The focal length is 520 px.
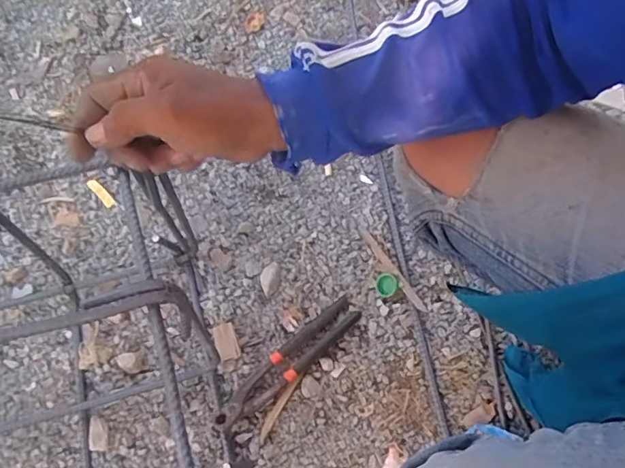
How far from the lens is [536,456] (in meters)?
0.28

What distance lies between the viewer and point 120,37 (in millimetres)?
921

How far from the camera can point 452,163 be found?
40.0 cm

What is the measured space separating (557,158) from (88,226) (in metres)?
0.63

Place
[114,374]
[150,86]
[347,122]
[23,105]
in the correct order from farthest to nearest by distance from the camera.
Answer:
[23,105], [114,374], [347,122], [150,86]

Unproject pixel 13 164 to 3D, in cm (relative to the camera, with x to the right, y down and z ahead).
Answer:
(-46.4, -10.8, 80.0)

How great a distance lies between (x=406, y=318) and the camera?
2.230ft

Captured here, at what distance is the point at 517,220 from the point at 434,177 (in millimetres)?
70

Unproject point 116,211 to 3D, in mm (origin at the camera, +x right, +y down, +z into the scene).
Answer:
(-289, -33, 763)

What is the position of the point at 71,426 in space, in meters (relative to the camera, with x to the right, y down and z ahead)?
(-0.295, 0.236, 0.632)

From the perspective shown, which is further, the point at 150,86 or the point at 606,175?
the point at 606,175

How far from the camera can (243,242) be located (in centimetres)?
73.7

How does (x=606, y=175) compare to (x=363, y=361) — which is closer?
(x=606, y=175)

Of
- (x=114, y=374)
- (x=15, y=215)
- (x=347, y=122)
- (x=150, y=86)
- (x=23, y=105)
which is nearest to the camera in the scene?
(x=150, y=86)

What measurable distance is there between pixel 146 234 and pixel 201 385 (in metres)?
0.23

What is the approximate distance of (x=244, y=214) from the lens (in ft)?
2.48

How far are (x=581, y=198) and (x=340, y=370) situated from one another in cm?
37.9

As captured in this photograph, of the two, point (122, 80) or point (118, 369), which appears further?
point (118, 369)

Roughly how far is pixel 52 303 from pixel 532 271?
0.60m

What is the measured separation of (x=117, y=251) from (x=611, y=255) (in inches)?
24.05

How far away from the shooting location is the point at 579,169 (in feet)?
1.24

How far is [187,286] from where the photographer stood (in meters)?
0.71

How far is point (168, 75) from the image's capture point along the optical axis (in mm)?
312
